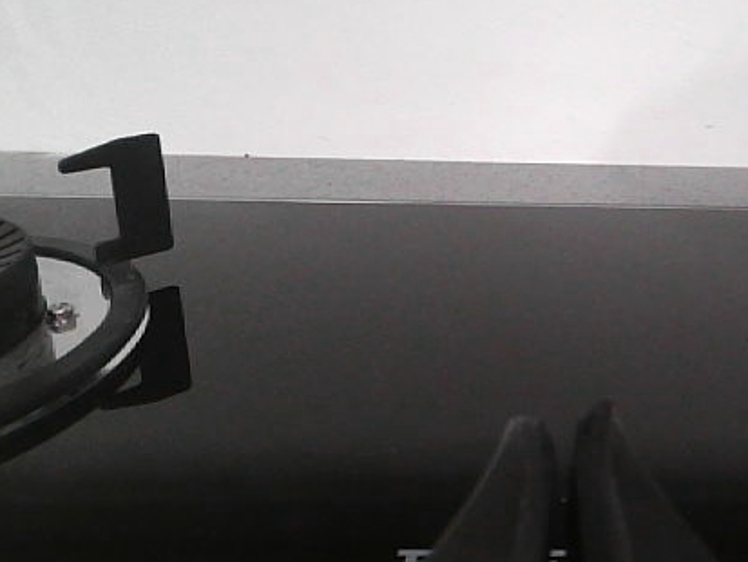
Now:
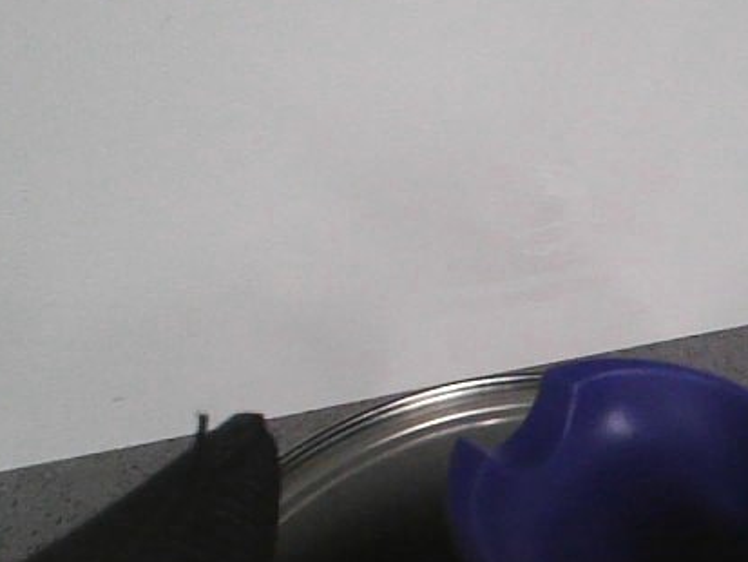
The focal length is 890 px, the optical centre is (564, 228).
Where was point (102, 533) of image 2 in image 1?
on the gripper
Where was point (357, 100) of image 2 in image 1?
out of view
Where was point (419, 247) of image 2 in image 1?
out of view
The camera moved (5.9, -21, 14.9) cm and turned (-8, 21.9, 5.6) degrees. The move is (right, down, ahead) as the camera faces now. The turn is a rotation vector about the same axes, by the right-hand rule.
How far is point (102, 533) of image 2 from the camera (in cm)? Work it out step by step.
Same point in image 1: it moves with the camera, so can't triangulate
Depth: about 8.0 cm
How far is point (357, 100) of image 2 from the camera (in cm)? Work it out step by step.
Same point in image 1: out of view, so can't triangulate
Depth: about 37.1 cm
